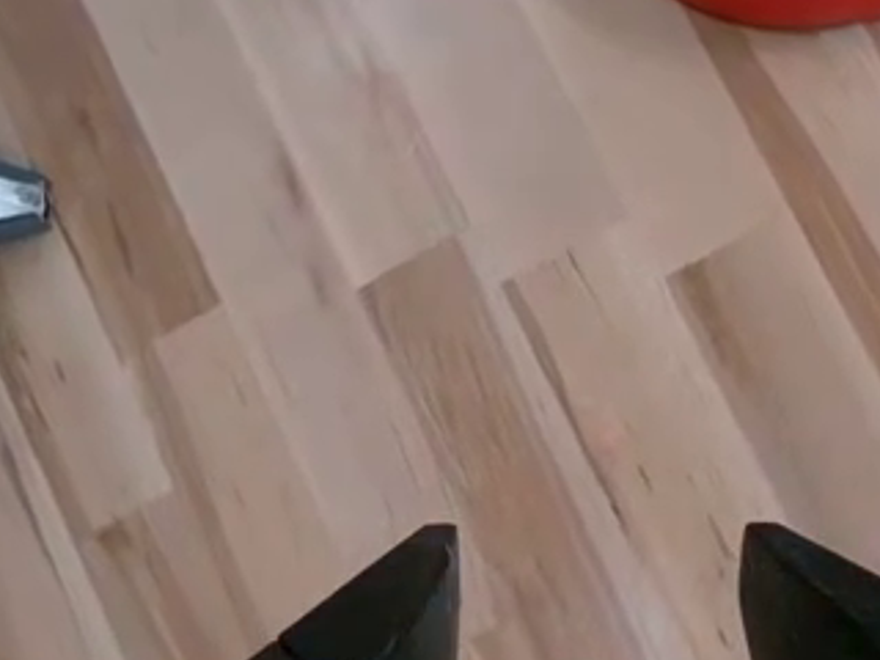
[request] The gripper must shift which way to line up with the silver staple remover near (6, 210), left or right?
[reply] Left.
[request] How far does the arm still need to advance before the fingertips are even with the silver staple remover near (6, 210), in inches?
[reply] 8.3 in.
